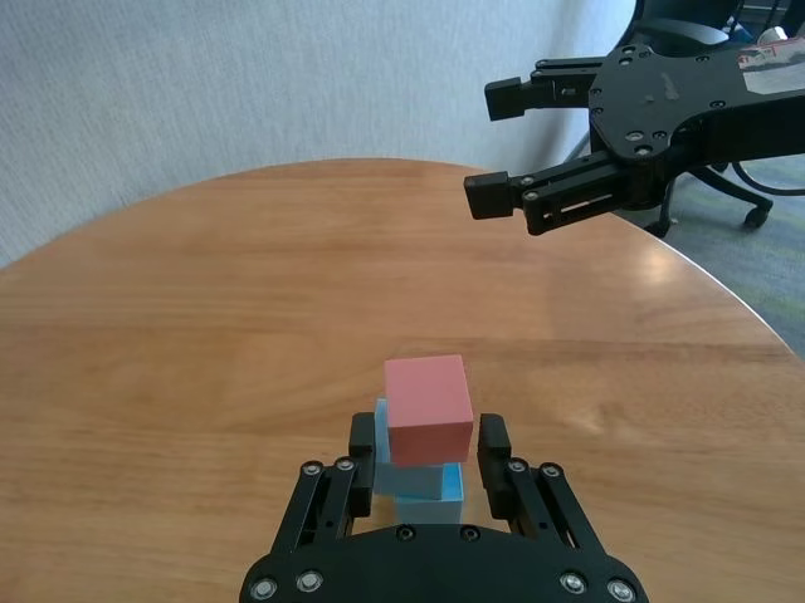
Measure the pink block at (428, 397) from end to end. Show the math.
True size ~ 4.0 cm
Edge pixels: (425, 358), (433, 463)
Size in the image = sqrt((433 - 425)**2 + (463 - 358)**2) = 105 px
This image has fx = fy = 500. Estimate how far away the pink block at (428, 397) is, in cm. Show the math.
Depth = focal length * true size / size in the image = 500 * 4.0 / 105 = 19.0 cm
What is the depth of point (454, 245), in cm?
38.3
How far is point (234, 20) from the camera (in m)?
0.488
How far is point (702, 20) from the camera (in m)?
1.416
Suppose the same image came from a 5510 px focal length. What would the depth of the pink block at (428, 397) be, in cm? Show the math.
Depth = focal length * true size / size in the image = 5510 * 4.0 / 105 = 209.9 cm
